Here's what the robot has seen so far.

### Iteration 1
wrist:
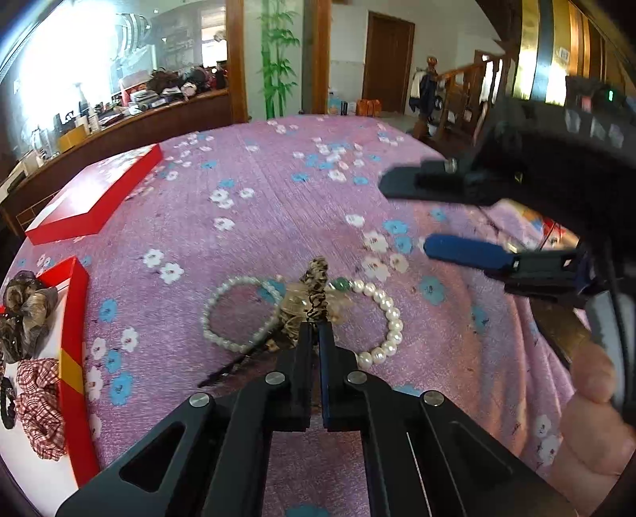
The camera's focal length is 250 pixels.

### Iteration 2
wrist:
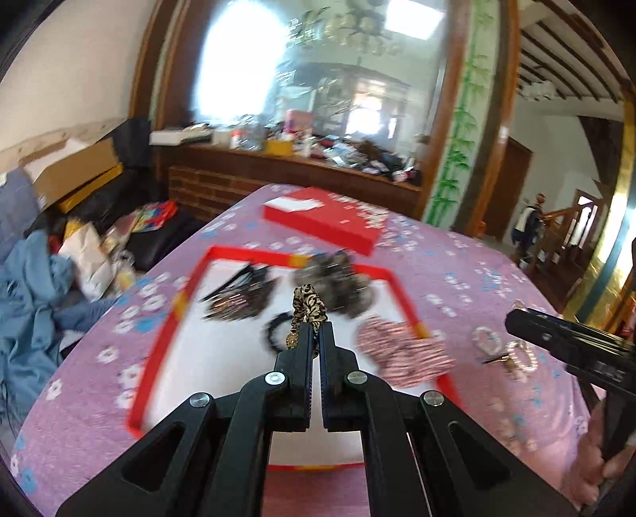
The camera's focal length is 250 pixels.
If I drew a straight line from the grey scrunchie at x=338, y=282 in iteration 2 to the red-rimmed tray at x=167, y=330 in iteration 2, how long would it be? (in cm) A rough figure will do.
18 cm.
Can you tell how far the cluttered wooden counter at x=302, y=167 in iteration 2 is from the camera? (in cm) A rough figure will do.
81 cm.
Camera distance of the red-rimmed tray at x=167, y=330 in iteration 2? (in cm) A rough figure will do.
18 cm.
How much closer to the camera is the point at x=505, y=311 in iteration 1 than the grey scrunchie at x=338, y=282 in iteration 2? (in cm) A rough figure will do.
10 cm.
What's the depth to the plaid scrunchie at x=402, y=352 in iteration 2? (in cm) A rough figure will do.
21 cm.
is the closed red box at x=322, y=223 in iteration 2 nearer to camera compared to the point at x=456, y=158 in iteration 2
Yes.
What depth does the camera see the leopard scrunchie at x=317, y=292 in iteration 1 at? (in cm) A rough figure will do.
14 cm.
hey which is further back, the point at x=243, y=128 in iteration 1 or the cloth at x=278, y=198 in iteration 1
The point at x=243, y=128 in iteration 1.
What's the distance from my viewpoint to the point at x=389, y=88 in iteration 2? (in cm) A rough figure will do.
77 cm.
